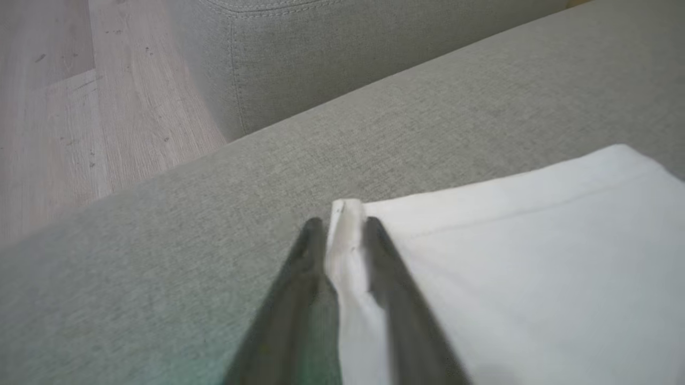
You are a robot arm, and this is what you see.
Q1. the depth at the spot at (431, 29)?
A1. approx. 0.308 m

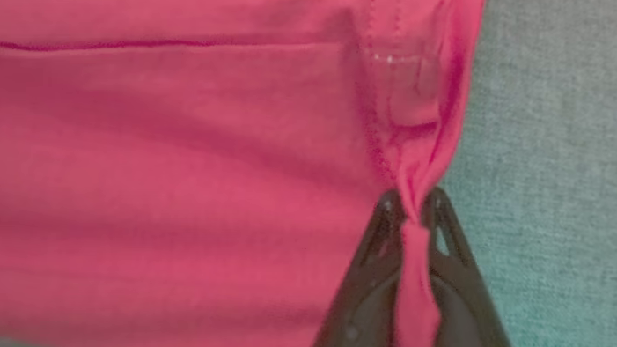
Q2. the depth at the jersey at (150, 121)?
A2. approx. 0.110 m

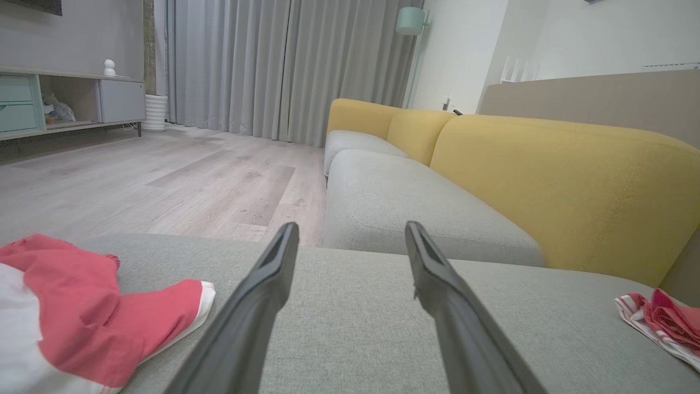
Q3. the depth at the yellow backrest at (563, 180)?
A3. approx. 0.734 m

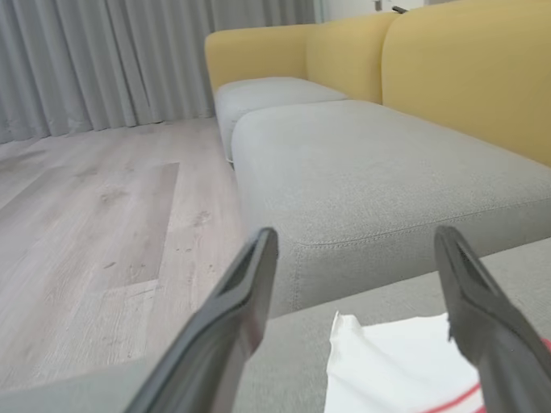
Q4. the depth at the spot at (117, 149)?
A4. approx. 2.732 m

